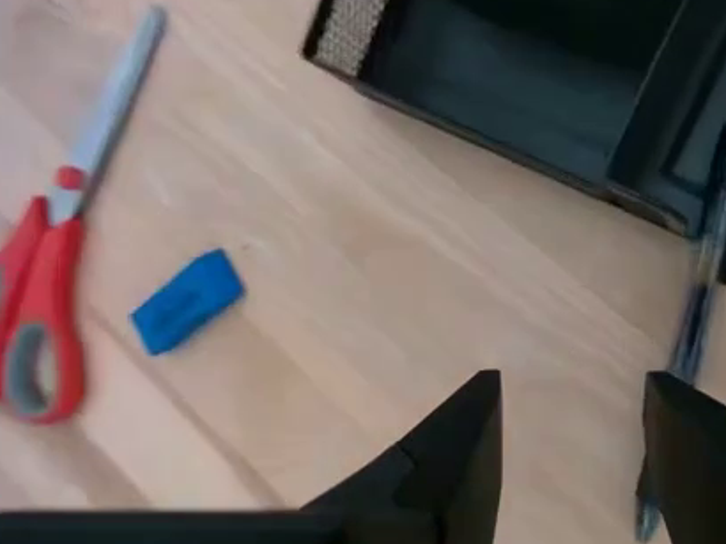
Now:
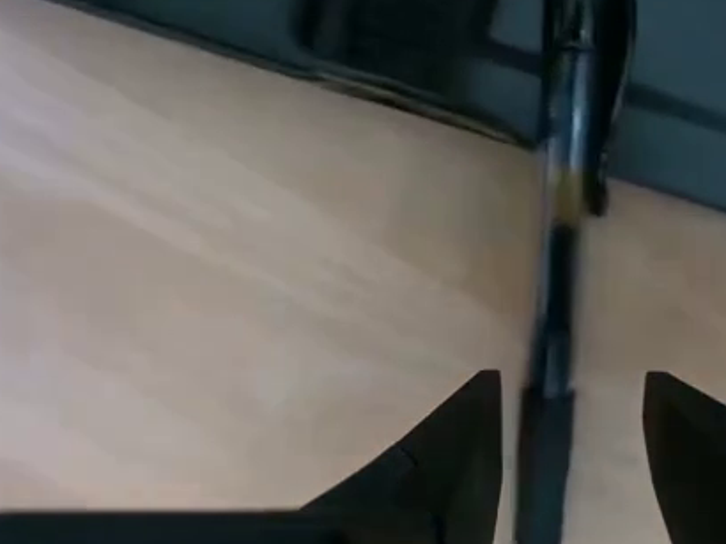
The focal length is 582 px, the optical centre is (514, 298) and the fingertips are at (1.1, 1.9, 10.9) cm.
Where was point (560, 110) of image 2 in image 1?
[713, 220]
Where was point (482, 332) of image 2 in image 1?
[641, 346]
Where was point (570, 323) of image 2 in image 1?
[698, 343]
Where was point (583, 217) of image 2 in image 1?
[717, 283]
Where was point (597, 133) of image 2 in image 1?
out of view
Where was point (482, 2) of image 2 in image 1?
[672, 154]
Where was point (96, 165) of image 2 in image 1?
[430, 216]
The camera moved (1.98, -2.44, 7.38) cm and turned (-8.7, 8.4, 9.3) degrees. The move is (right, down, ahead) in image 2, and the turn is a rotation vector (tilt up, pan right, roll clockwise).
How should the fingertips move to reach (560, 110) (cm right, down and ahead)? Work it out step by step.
In image 1: (713, 220)
Lens distortion: small
Corrected for the turn = (713, 220) rotated by (8.7, -8.4, -9.3) degrees = (605, 108)
Disparity in x = 605 - 560 = 45 px
Pixels from centre = 605 - 514 = 91 px
Depth = (focal length * move right - pixels from centre * move ahead) / disparity = (582 * 1.98 - 91 * 7.38) / 45 = (1152.36 - 671.58) / 45 = 480.78 / 45 = 10.7 cm
Right of the camera = (x - centre x) * depth / focal length = (560 - 514) * 10.7 / 582 = 0.8 cm
Down from the camera = (y - centre y) * depth / focal length = (110 - 298) * 10.7 / 582 = -3.5 cm
Offset = (right, down, depth) - fingertips = (0.8, -3.5, 10.7) - (1.1, 1.9, 10.9) = (-0.3, -5.4, -0.2) cm
Would closing now pinch that exact spot? no
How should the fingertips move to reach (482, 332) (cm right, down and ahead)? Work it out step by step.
In image 1: (641, 346)
Lens distortion: small
Corrected for the turn = (641, 346) rotated by (8.7, -8.4, -9.3) degrees = (553, 244)
Disparity in y = 244 - 332 = -88 px
Pixels from centre = 244 - 298 = -54 px
Depth = (focal length * move down - pixels from centre * move ahead) / disparity = (582 * (-2.44) - (-54) * 7.38) / (-88) = (-1420.08 - (-398.52)) / (-88) = -1021.56 / (-88) = 11.6 cm
Right of the camera = (x - centre x) * depth / focal length = (482 - 514) * 11.6 / 582 = -0.6 cm
Down from the camera = (y - centre y) * depth / focal length = (332 - 298) * 11.6 / 582 = 0.7 cm
Offset = (right, down, depth) - fingertips = (-0.6, 0.7, 11.6) - (1.1, 1.9, 10.9) = (-1.7, -1.2, 0.7) cm
Would closing now pinch that exact spot? maybe
